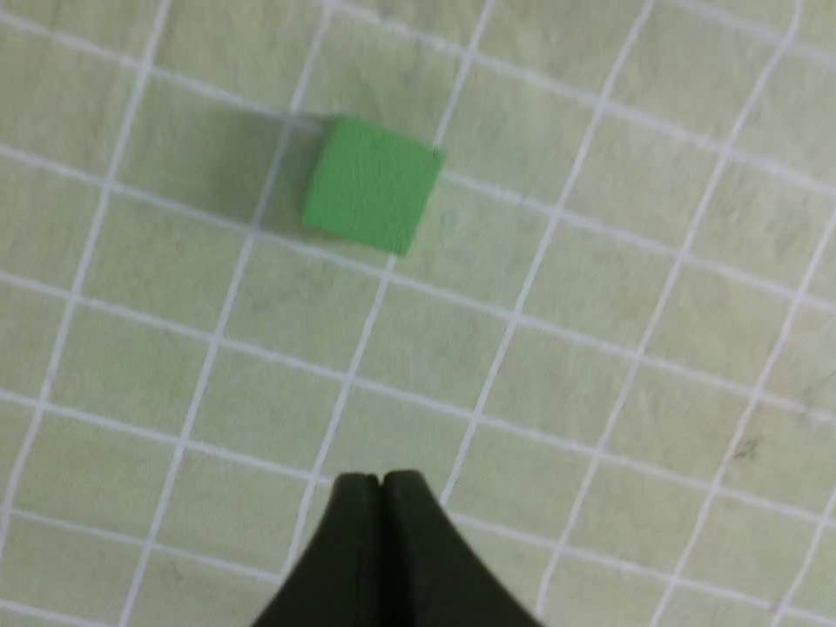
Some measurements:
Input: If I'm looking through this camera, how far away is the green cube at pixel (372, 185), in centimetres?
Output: 22.7 cm
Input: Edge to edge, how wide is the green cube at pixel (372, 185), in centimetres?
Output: 3.4 cm
